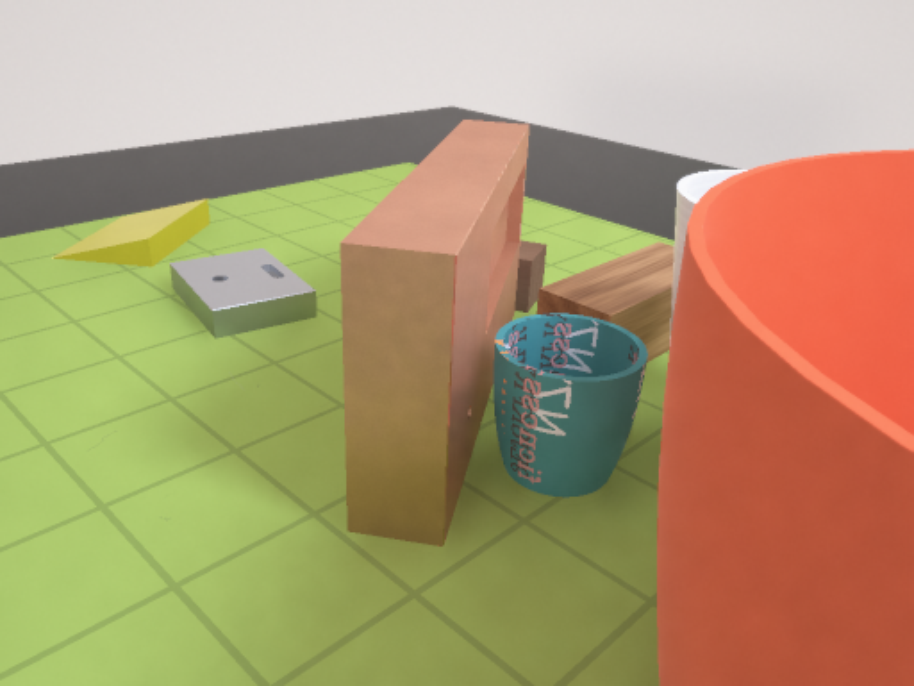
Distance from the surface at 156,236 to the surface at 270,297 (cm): 12.2 centimeters
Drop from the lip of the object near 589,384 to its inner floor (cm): 4.8 centimeters
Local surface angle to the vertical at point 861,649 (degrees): 3°
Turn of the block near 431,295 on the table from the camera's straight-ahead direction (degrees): 9°
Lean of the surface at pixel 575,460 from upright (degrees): 9°
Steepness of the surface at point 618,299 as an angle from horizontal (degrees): 1°
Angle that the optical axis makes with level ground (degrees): 26°
